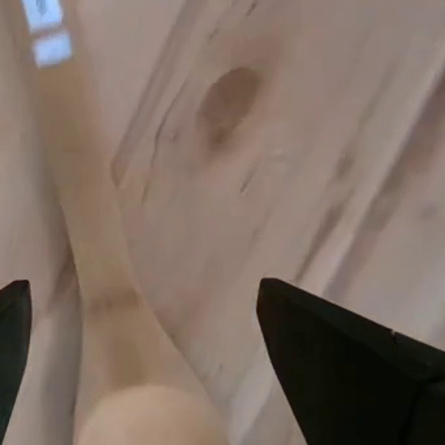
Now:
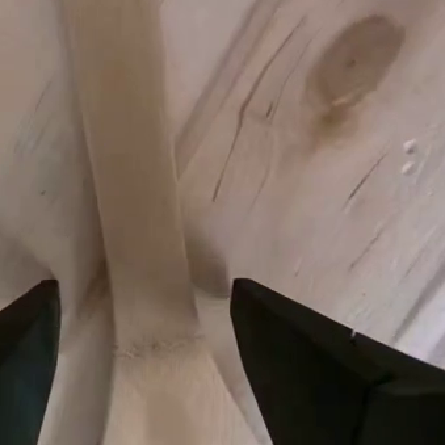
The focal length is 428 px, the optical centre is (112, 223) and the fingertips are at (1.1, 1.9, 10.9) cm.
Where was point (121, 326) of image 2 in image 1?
[85, 293]
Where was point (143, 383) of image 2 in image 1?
[103, 332]
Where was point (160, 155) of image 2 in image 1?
[103, 172]
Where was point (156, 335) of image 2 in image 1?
[110, 296]
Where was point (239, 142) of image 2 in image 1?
[157, 157]
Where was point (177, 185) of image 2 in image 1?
[117, 192]
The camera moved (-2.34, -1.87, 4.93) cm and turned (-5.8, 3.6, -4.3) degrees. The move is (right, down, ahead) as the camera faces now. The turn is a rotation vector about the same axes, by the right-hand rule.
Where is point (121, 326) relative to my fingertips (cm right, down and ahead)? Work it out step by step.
In image 1: (85, 293)
Lens distortion: small
Without the rotation = (85, 293) rotated by (5.8, -3.6, 4.3) degrees = (55, 246)
Shift in y = 246 - 326 = -80 px
Pixels from centre = 246 - 223 = 23 px
Depth = (focal length × move down - pixels from centre × move ahead) / shift = (428 × (-1.87) - 23 × 4.93) / (-80) = (-800.36 - 113.39) / (-80) = -913.75 / (-80) = 11.4 cm
Right of the camera = (x - centre x) × depth / focal length = (121 - 112) × 11.4 / 428 = 0.2 cm
Down from the camera = (y - centre y) × depth / focal length = (326 - 223) × 11.4 / 428 = 2.7 cm
From the fingertips = (right, down, depth) - fingertips = (0.2, 2.7, 11.4) - (1.1, 1.9, 10.9) = (-0.9, 0.8, 0.5) cm
Between the fingers? maybe
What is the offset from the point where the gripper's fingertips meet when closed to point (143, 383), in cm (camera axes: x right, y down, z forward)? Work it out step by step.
In image 1: (103, 332)
Lens distortion: small
Without the rotation = (103, 332) rotated by (5.8, -3.6, 4.3) degrees = (70, 285)
Shift in y = 285 - 383 = -98 px
Pixels from centre = 285 - 223 = 62 px
Depth = (focal length × move down - pixels from centre × move ahead) / shift = (428 × (-1.87) - 62 × 4.93) / (-98) = (-800.36 - 305.66) / (-98) = -1106.02 / (-98) = 11.3 cm
Right of the camera = (x - centre x) × depth / focal length = (143 - 112) × 11.3 / 428 = 0.8 cm
Down from the camera = (y - centre y) × depth / focal length = (383 - 223) × 11.3 / 428 = 4.2 cm
From the fingertips = (right, down, depth) - fingertips = (0.8, 4.2, 11.3) - (1.1, 1.9, 10.9) = (-0.3, 2.3, 0.4) cm
Between the fingers? no
